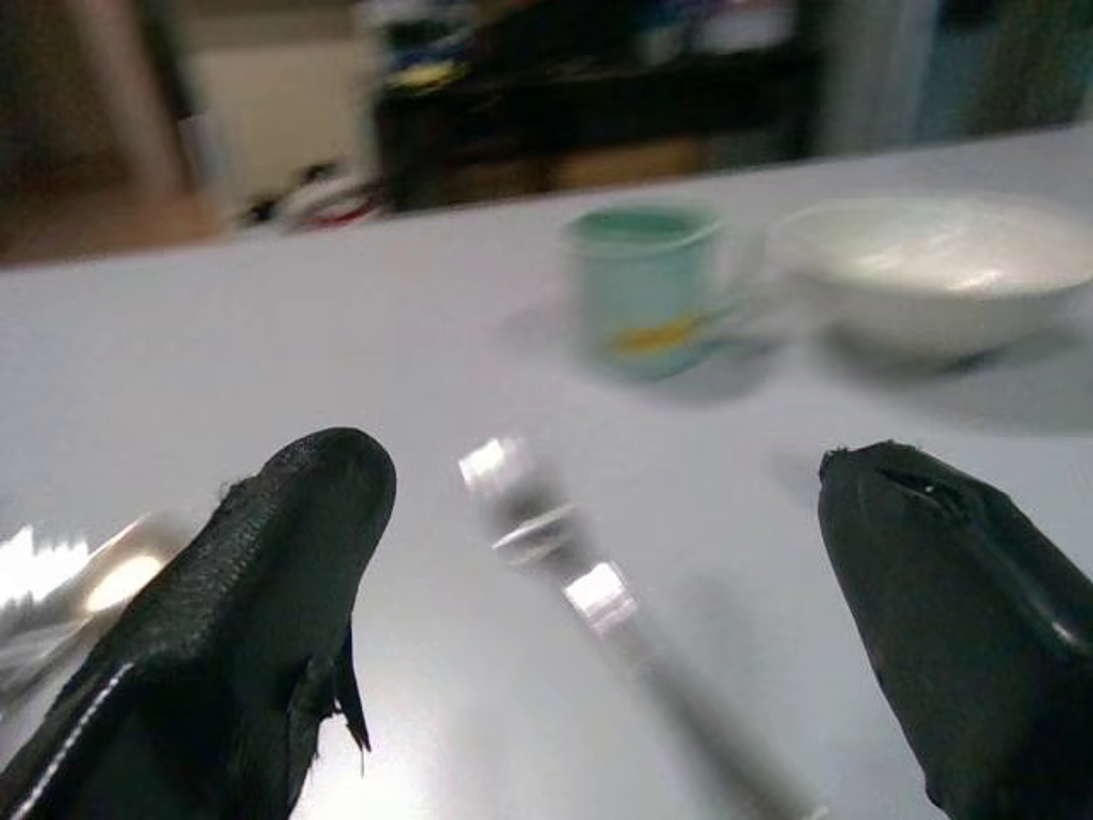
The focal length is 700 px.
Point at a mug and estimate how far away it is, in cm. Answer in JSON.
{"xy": [642, 257], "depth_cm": 33.7}
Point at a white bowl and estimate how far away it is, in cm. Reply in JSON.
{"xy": [977, 260], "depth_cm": 40.7}
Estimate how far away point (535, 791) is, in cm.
19.2
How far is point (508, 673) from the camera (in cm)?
22.5
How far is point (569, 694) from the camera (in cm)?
21.7
